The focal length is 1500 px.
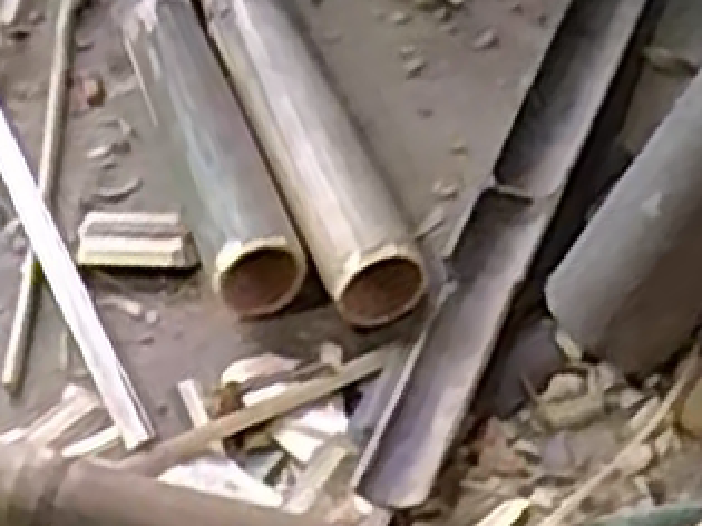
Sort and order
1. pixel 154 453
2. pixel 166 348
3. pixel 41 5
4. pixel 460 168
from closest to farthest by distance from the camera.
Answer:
1. pixel 154 453
2. pixel 166 348
3. pixel 460 168
4. pixel 41 5

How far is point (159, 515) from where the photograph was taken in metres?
0.619

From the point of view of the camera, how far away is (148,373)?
77.1 centimetres

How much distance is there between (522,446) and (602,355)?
0.222ft

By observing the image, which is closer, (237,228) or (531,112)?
(237,228)

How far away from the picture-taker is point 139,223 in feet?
2.713

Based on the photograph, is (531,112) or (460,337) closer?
(460,337)

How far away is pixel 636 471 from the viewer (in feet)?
2.349

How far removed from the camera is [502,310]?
0.765 meters

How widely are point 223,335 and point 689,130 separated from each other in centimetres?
25.4

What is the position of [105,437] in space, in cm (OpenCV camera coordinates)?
(-11.7, 8.4, 71.3)

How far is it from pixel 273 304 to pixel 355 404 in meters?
0.079

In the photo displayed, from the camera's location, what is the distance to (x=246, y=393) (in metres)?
0.732

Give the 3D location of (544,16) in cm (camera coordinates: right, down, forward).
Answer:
(12.4, -15.9, 97.8)

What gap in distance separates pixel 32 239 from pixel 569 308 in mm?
291

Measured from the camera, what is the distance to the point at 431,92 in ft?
3.050

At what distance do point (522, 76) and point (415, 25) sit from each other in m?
0.097

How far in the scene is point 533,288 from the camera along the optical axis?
78.0 cm

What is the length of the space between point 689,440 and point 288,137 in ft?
0.861

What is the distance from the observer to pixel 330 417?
727 mm

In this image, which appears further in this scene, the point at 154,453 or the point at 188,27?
the point at 188,27

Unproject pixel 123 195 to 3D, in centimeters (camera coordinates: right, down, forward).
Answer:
(-13.0, -3.9, 85.4)

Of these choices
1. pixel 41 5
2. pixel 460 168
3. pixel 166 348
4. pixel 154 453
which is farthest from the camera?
pixel 41 5
